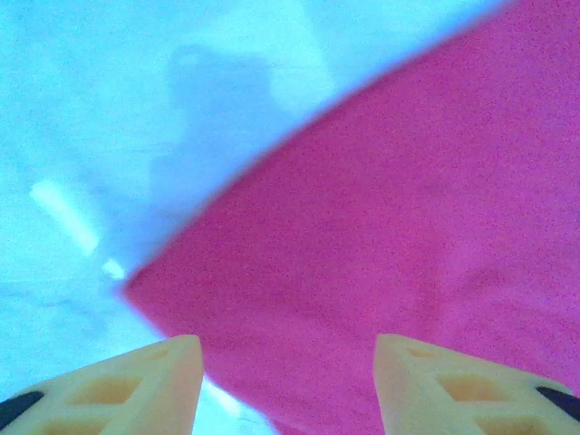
Give me the depth of the spot at (94, 293). [cm] Leave out the unit. 12.7
which one closer to camera, the spot at (108, 239) or the spot at (426, 304)? spot at (108, 239)
Assess if the spot at (219, 92) is at a larger distance from the camera than the spot at (409, 205). No.
Measured from the camera, is the spot at (426, 320) farther than the spot at (128, 129)? Yes.
How distant is the spot at (219, 92) from the spot at (108, 239), in cm? Leave out the unit. 6.3
Based on this photo, what's the distance between the spot at (94, 293) and the spot at (426, 320), in cm? Leave out the unit. 13.6
